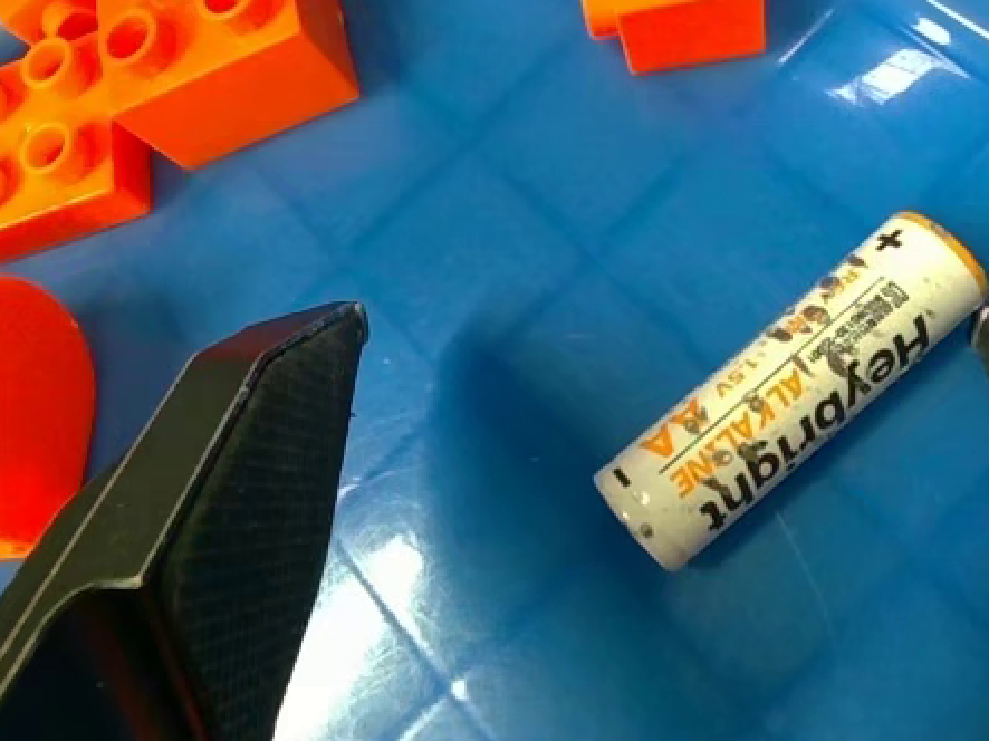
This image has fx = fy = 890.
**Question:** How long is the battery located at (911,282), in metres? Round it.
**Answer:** Around 0.05 meters.

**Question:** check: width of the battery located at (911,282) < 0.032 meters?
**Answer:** Yes.

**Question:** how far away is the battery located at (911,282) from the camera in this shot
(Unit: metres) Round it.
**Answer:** Around 0.10 meters.

